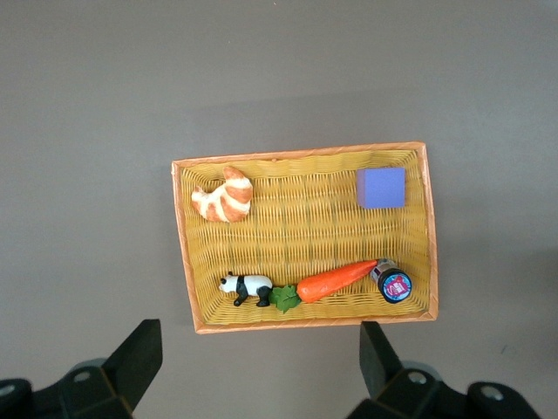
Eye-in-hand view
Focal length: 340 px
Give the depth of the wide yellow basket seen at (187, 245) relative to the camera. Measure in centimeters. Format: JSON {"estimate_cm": 54.7}
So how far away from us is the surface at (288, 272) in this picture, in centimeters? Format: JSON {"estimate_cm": 59.7}
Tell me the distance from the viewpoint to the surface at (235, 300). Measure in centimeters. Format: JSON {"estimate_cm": 58.1}
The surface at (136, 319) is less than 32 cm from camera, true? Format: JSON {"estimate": false}
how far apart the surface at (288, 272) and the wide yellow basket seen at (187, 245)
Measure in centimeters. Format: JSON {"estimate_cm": 17.8}
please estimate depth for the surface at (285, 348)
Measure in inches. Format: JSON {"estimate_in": 24.2}
